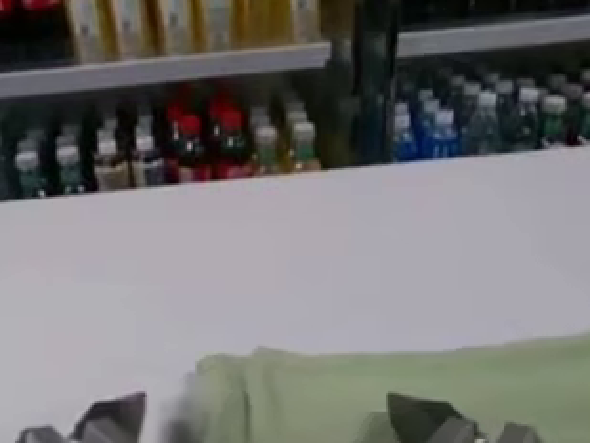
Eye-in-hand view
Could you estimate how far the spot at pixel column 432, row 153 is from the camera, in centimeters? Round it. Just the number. 123
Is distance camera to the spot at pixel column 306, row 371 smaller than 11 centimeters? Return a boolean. False
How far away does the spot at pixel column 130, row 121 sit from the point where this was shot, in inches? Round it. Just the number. 50
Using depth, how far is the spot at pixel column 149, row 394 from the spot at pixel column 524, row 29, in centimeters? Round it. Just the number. 107
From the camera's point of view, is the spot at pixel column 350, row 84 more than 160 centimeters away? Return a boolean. False
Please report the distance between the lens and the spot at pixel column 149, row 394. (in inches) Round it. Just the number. 10
